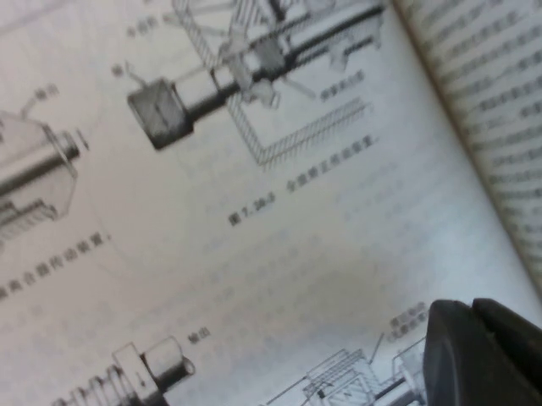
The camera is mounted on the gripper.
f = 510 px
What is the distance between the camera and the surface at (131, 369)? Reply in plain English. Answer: Its depth is about 0.124 m.
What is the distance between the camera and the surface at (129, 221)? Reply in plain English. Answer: Its depth is about 0.126 m.
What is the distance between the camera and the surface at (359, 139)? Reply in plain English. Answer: Its depth is about 0.142 m.
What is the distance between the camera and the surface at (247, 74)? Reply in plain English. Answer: Its depth is about 0.135 m.
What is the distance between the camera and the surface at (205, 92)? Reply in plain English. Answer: Its depth is about 0.132 m.
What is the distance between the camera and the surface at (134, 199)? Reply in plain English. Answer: Its depth is about 0.127 m.
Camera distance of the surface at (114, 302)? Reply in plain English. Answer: Roughly 0.124 m from the viewpoint.
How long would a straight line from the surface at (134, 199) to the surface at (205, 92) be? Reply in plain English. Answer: I'd say 0.033 m.
